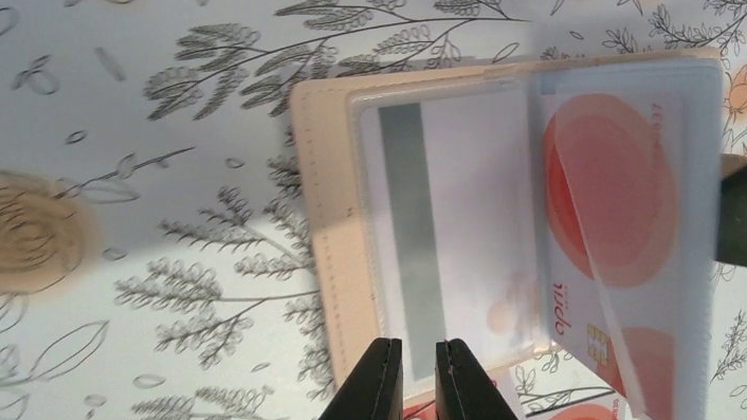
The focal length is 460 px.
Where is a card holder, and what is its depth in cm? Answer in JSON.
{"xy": [511, 182], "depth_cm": 15.2}
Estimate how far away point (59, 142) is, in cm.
10.7
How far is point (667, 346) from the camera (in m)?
0.106
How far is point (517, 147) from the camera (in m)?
0.151
